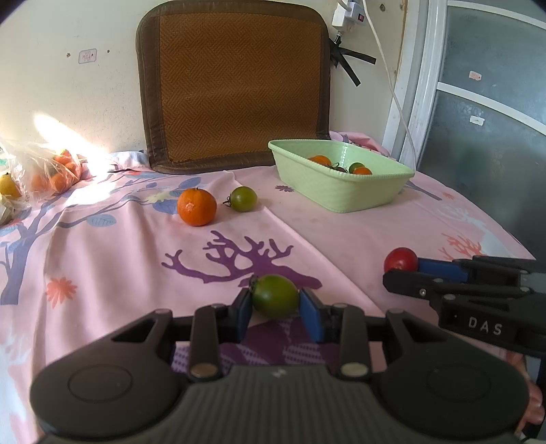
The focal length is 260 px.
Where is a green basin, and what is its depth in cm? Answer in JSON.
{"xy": [341, 191], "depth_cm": 27.3}
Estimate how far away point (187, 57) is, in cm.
33.8
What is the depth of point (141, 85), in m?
0.330
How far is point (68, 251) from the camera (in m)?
0.175
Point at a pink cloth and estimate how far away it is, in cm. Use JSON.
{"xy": [102, 273], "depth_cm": 16.3}
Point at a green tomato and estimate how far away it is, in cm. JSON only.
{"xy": [275, 296], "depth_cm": 14.0}
